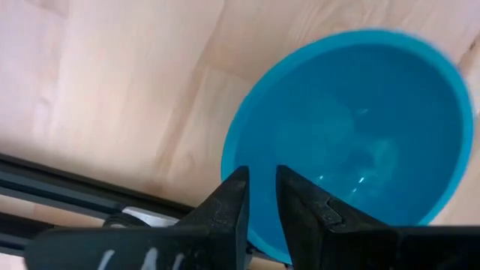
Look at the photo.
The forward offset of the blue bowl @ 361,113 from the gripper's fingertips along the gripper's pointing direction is 75 mm.
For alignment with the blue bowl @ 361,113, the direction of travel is right.
